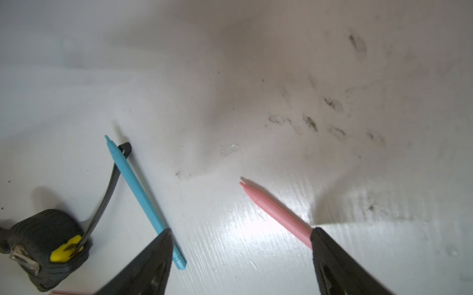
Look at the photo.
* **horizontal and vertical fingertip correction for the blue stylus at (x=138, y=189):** 7.7cm to the left and 0.4cm up
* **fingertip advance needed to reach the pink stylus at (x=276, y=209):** 1.4cm
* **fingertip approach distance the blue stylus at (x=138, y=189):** 3.6cm
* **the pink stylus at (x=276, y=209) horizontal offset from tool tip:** 2.3cm to the right
